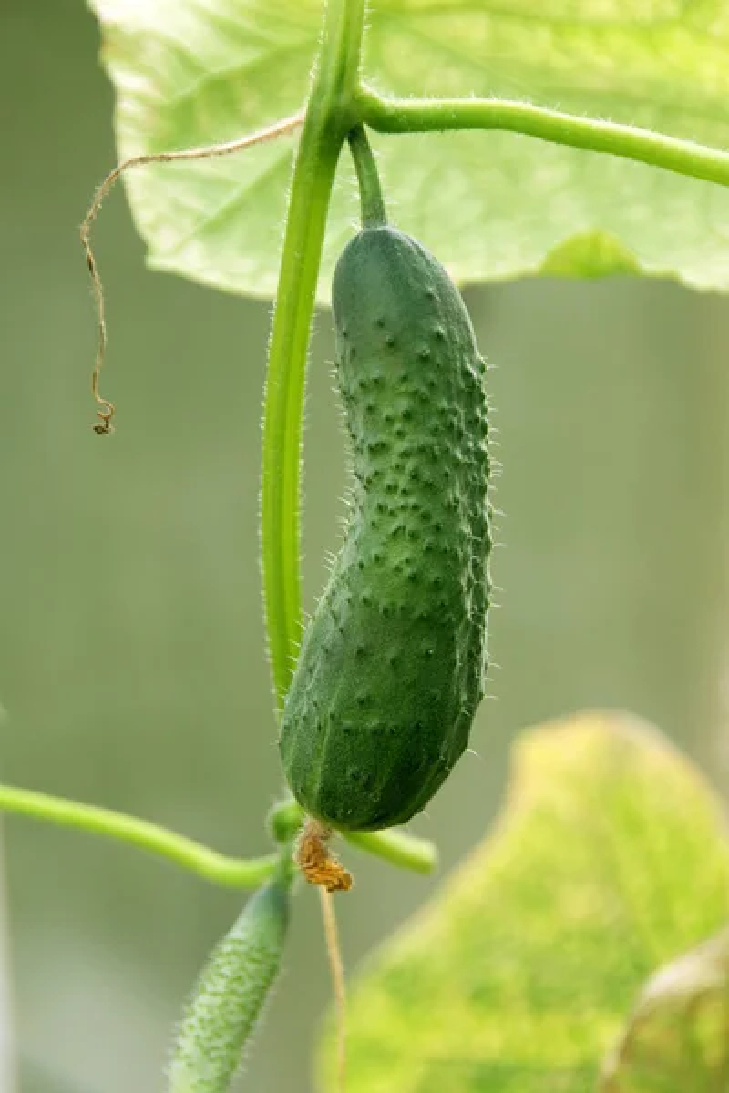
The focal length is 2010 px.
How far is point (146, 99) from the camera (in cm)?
49.1
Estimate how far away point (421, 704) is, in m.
0.329
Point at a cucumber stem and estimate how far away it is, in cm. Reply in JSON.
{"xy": [367, 179], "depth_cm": 35.5}
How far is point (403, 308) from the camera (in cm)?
34.7
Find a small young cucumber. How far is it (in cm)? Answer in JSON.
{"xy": [400, 549], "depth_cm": 33.1}
